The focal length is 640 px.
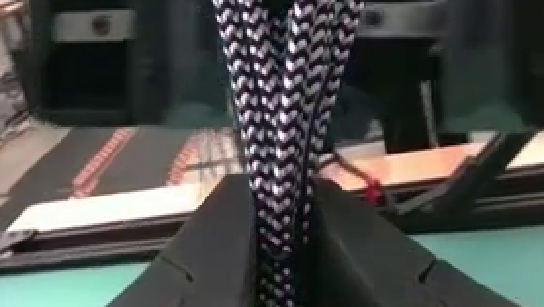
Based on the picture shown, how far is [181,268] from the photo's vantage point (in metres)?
0.07

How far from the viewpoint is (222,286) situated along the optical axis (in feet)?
0.23

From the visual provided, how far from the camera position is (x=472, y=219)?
1.977 ft

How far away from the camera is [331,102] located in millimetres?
94

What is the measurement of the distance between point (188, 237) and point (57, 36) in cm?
10.9

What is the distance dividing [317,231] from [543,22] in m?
0.11

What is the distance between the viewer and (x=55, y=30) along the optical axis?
0.17 metres

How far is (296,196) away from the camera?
0.09 metres

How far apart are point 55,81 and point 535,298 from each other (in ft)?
1.40

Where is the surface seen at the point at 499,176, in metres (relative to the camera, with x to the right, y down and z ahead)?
(0.217, 0.021, 0.630)

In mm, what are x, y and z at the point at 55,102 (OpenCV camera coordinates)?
(-61, -14, 173)

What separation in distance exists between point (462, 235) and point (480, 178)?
0.06 metres

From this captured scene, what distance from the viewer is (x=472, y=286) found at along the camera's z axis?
0.234 feet

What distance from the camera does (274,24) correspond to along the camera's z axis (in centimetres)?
9.3

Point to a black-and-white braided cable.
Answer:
(288, 108)
